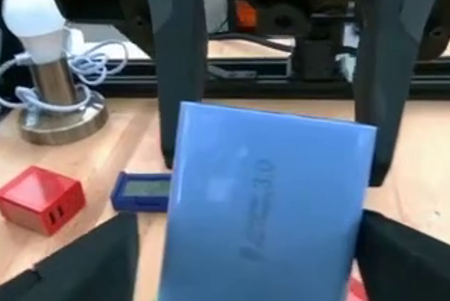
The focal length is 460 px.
> Would it be a mistake to describe the light-blue charger as being to the right of the red charger block @ (39, 199) in this photo?
No
> If the red charger block @ (39, 199) and the light-blue charger exchange spots in this image, where does the light-blue charger sit relative to the red charger block @ (39, 199), left or right?
Left
